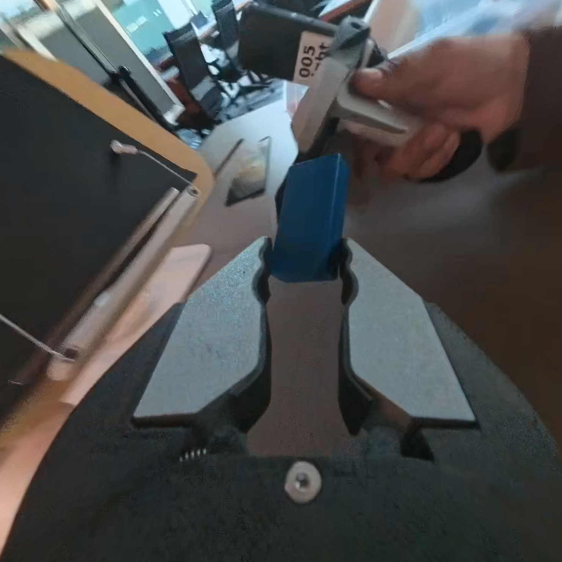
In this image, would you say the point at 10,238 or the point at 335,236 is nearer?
the point at 335,236

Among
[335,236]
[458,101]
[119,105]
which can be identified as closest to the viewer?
[335,236]

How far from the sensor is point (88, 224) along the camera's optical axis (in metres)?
0.29

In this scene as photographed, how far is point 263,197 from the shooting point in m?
0.45

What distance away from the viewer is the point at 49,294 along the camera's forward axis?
25.8 centimetres

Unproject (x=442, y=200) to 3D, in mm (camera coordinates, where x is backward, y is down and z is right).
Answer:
(-275, -77, 156)

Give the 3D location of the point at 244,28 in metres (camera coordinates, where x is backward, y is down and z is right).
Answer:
(-0.229, -0.193, -0.026)

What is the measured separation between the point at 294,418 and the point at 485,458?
0.18m

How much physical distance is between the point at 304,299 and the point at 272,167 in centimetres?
30.4

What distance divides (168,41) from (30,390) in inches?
108.42

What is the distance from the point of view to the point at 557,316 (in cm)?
17.4

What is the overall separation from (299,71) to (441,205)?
0.568 ft

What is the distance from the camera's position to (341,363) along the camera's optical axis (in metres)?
0.08

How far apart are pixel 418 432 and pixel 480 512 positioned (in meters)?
0.02

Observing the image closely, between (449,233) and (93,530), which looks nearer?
(93,530)

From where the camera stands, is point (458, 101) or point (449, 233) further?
point (449, 233)

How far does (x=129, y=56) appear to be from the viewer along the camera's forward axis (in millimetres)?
817

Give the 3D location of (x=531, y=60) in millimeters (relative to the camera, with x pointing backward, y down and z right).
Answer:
(-178, -143, 163)

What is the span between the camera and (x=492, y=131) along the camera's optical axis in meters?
0.20

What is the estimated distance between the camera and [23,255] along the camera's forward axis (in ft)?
0.85

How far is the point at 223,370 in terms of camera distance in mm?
76

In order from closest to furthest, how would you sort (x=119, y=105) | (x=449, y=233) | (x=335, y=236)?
(x=335, y=236)
(x=449, y=233)
(x=119, y=105)

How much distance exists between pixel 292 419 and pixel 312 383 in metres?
0.03
